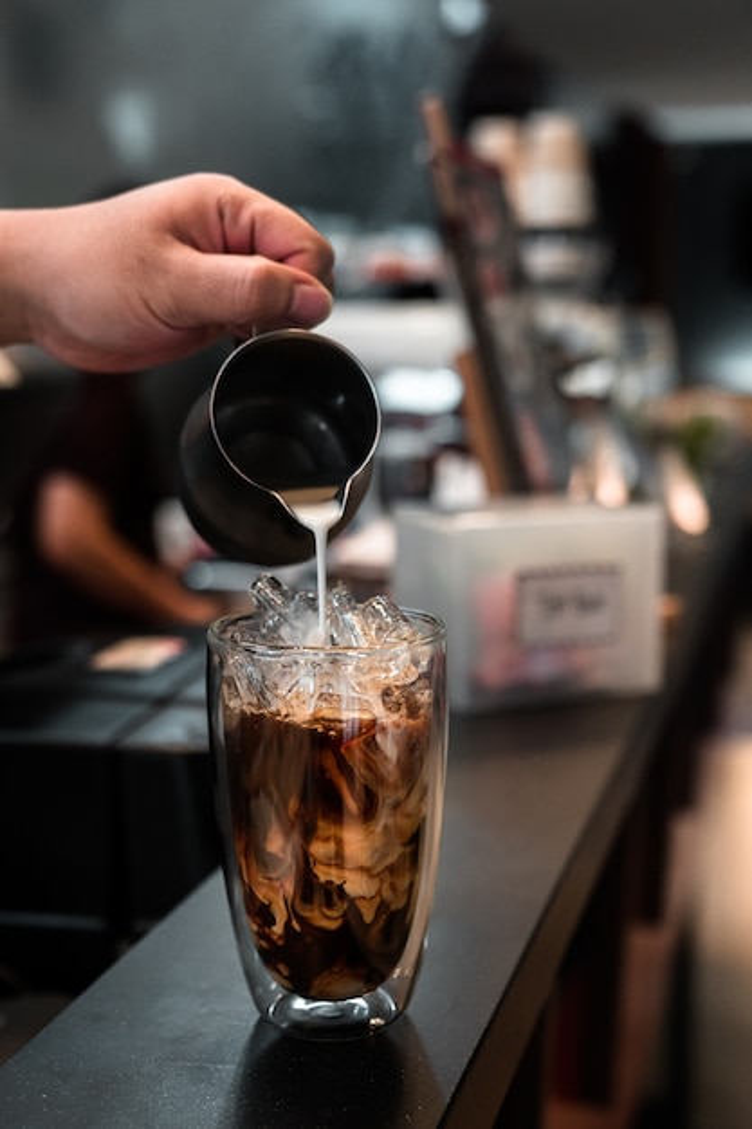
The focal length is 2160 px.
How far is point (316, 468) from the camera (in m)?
0.878
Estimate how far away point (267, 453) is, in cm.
88.0
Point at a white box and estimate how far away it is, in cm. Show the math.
Location: (538, 597)
Edges: (397, 572), (657, 615)
Apparent size = sqrt((657 - 397)^2 + (615 - 572)^2) = 264 px
Actual size: about 13.9 cm
Distance from the camera = focal length * actual size / apparent size = 2160 * 13.9 / 264 = 113.7 cm
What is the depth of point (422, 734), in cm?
78.0
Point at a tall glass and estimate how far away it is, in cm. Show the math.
Location: (330, 817)
Edges: (327, 648), (334, 1037)
Apparent size = sqrt((334 - 327)^2 + (1037 - 648)^2) = 389 px
Actual size: about 14.0 cm
Distance from the camera = focal length * actual size / apparent size = 2160 * 14.0 / 389 = 77.7 cm
